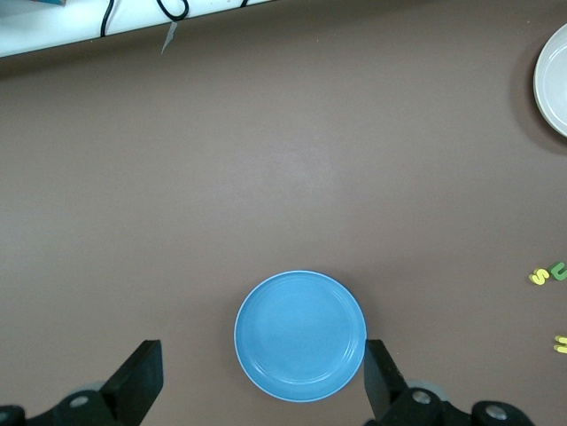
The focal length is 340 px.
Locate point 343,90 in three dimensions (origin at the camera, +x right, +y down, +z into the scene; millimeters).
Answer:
(89, -196, 533)

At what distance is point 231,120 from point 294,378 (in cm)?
41.3

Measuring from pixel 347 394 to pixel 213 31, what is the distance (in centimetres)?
60.8

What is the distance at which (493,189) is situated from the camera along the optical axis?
20.75 inches

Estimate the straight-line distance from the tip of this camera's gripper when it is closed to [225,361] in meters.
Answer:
0.42

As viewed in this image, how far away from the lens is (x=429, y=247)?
0.53 meters

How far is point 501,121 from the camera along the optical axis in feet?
1.73

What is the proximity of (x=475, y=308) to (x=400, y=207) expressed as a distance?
0.20 meters

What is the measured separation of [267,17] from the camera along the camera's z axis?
0.54 meters

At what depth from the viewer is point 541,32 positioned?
52.5cm

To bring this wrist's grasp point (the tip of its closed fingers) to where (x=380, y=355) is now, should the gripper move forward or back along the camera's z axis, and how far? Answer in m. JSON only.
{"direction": "back", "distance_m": 0.032}

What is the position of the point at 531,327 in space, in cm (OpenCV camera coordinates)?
(37.8, 17.1, 52.6)

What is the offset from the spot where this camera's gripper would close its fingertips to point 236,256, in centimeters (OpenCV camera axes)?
(-6.8, -0.1, 37.4)

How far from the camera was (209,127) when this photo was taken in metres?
0.54

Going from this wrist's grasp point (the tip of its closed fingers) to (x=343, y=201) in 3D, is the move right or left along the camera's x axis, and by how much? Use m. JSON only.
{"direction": "right", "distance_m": 0.099}

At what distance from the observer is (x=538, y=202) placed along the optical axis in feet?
1.72

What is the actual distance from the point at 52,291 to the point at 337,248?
46.1cm

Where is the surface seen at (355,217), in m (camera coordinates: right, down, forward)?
(0.108, 0.001, 0.533)

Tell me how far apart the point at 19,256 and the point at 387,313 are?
0.59 m

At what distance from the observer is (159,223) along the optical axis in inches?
21.30

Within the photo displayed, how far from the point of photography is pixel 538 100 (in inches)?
19.99

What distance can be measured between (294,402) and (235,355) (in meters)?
0.11
